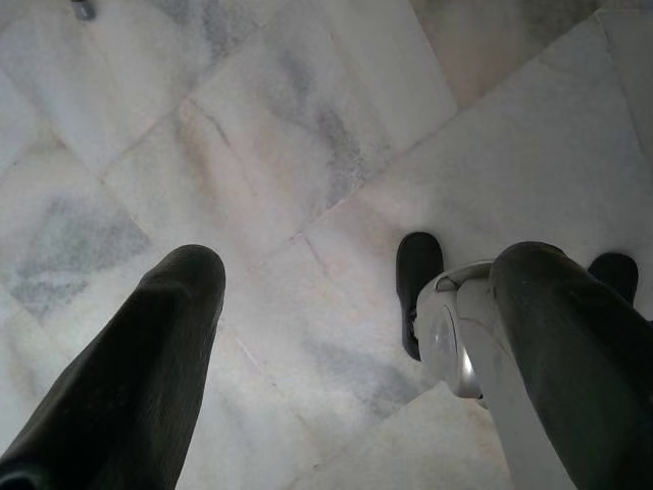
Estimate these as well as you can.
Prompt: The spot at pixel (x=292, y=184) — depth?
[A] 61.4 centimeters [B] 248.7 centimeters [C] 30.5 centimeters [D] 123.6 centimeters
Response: A

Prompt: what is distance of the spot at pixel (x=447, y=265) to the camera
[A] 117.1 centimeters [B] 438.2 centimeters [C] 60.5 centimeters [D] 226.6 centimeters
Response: C

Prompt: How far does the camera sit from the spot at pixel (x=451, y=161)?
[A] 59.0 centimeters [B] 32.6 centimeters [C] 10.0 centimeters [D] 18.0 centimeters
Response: A

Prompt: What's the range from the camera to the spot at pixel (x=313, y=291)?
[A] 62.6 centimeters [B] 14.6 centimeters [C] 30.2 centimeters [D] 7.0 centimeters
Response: A

